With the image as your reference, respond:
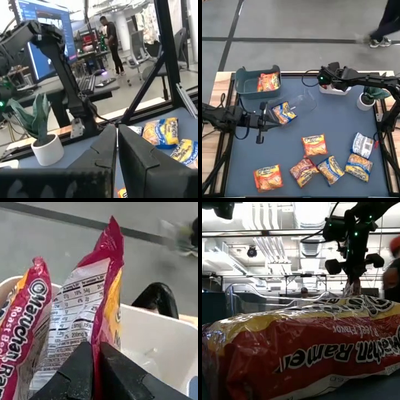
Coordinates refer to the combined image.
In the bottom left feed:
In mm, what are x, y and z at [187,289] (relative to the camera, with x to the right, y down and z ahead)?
(509, -64, 1501)

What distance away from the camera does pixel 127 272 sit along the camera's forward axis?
1.46 meters

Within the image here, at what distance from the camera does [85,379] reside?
0.07 metres

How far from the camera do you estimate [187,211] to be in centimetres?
191.1

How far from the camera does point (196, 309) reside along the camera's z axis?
4.739ft

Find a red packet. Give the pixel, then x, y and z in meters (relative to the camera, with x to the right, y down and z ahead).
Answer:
[95, 298], at (-0.002, -0.001, 0.120)

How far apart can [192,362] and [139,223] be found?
1579mm

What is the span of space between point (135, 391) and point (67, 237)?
4.898 feet

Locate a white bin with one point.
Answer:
[180, 348]

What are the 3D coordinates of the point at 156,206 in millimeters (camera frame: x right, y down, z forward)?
(407, -673, 1849)

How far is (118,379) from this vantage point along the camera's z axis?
2.83 inches

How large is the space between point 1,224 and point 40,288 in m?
1.42

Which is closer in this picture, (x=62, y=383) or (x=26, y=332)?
(x=62, y=383)

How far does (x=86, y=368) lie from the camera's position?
0.08 m

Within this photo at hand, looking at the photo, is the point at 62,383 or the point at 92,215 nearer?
the point at 62,383

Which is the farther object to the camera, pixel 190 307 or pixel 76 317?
pixel 190 307

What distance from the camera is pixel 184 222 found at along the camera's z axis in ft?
6.00

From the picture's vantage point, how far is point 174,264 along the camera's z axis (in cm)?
158.4

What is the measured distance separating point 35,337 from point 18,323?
14 millimetres
